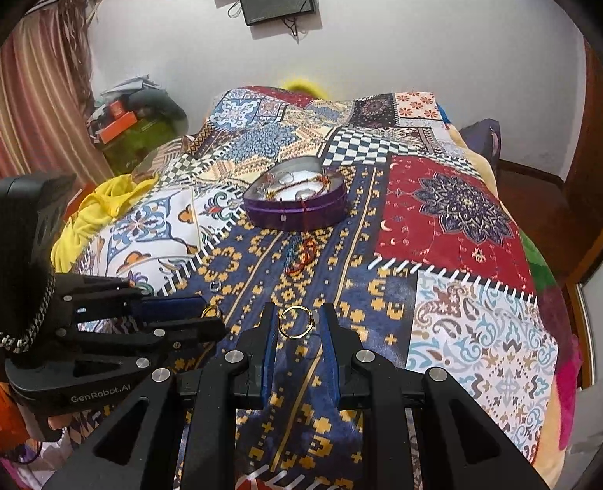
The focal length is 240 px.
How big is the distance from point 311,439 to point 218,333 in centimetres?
8.8

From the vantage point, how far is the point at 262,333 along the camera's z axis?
0.092m

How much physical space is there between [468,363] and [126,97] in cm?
191.9

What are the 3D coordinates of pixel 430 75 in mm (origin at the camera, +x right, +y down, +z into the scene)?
(720, -944, 940)

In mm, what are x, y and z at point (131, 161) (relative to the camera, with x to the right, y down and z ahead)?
(-1179, -595, 1299)

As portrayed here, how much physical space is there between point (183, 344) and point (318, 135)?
335 millimetres

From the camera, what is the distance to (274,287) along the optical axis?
0.579 ft

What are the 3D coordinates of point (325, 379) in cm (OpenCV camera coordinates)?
(1.4, 7.5, 11.9)

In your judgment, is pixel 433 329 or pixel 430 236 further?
pixel 430 236

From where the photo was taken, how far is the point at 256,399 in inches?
2.42

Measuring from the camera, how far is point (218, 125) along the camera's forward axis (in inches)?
22.52

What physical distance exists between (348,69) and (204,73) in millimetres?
924

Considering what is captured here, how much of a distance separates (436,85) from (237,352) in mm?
1517

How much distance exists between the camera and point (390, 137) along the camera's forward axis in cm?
49.1

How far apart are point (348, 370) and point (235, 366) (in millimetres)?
38

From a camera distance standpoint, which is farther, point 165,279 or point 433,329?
point 165,279

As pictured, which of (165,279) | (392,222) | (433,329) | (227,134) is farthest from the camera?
(227,134)

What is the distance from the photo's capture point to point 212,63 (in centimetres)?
113.7

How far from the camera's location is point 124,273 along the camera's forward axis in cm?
17.7

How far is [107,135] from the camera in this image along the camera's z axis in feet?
3.487

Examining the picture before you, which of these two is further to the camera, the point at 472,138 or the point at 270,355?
the point at 472,138

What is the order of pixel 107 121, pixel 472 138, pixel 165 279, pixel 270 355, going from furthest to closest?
pixel 107 121 → pixel 472 138 → pixel 165 279 → pixel 270 355

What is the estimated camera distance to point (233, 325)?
157 millimetres
